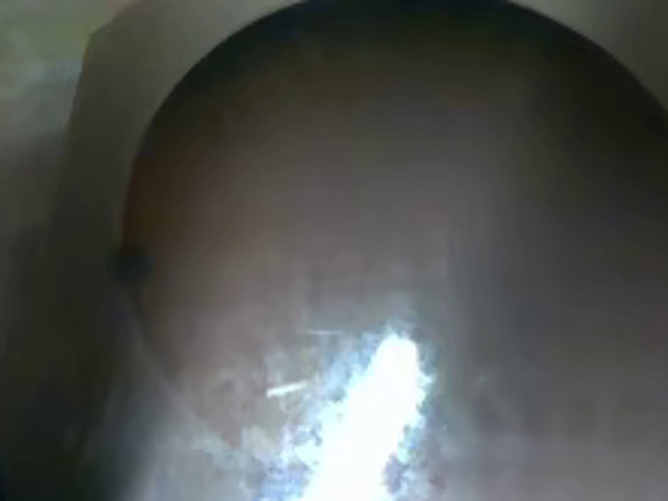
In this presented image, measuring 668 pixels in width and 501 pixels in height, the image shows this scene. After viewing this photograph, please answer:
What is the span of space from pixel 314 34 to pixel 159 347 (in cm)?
2.9

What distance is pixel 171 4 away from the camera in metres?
0.072

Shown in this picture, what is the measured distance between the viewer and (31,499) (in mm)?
91

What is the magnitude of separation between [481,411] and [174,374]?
0.025 m

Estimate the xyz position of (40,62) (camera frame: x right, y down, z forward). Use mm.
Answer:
(-21, -14, 75)

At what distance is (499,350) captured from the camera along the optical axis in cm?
8.0

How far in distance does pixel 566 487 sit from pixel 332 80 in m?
0.040

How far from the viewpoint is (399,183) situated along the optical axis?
0.247 feet

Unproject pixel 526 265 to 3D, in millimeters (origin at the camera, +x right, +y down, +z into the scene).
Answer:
(15, 1, 77)

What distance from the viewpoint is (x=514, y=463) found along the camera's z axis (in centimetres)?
8.4

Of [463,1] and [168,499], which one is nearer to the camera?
[463,1]

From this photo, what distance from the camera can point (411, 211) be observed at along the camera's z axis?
76mm

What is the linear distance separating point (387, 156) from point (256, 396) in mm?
24

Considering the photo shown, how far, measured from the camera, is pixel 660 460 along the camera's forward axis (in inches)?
3.24

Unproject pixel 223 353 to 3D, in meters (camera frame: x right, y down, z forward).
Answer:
(-0.009, 0.008, 0.083)

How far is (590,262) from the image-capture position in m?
0.076

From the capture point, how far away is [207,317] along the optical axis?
8.2cm
